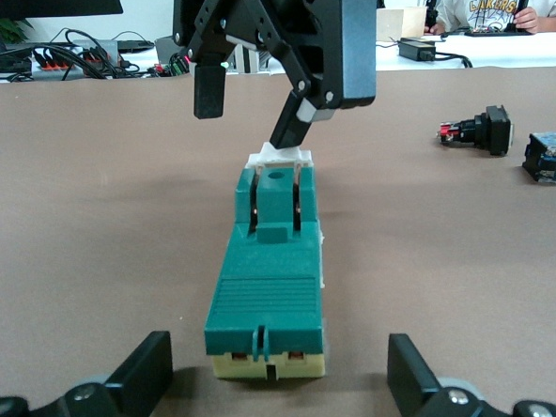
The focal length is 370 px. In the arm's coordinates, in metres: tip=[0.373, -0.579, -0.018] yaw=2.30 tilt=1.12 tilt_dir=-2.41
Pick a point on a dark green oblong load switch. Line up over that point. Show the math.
Dark green oblong load switch: at (267, 286)
Where the gripper would land: (280, 353)
Error right in the picture: about -0.003 m
Error up in the picture: about 0.001 m
Picture right, in the arm's axes = (cos(yaw), sin(yaw)) = (cos(2.30), sin(2.30)) = (-0.666, 0.746)
Picture up, in the arm's axes = (-sin(yaw), cos(yaw)) = (-0.746, -0.666)
Move = error right * picture right + error up * picture up = -0.003 * (-0.666, 0.746) + 0.001 * (-0.746, -0.666) = (0.001, -0.003) m
Goal = tip + move = (0.373, -0.579) + (0.001, -0.003) = (0.374, -0.582) m
Distance to move = sqrt(0.001^2 + (-0.003)^2) = 0.003 m
Lined up already (within 0.02 m)? 0.003 < 0.02, so yes
